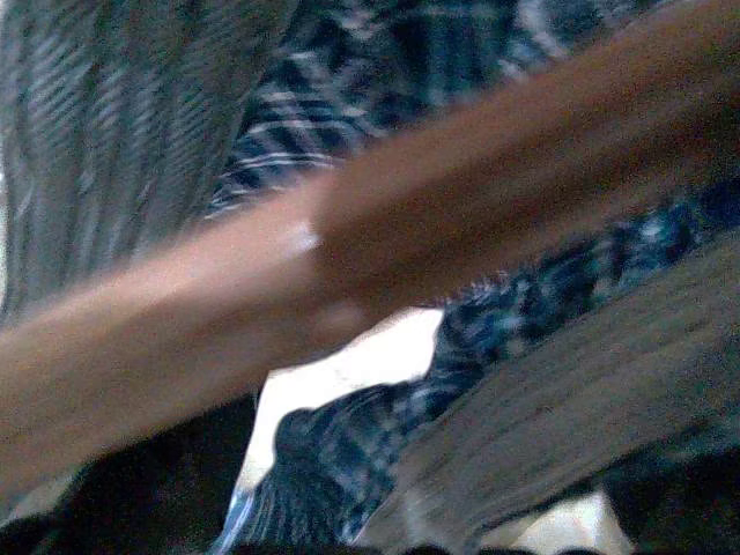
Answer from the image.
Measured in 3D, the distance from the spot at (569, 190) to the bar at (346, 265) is 34 mm.
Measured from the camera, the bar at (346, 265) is 74 mm away.
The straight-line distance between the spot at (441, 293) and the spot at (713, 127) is 49 mm.
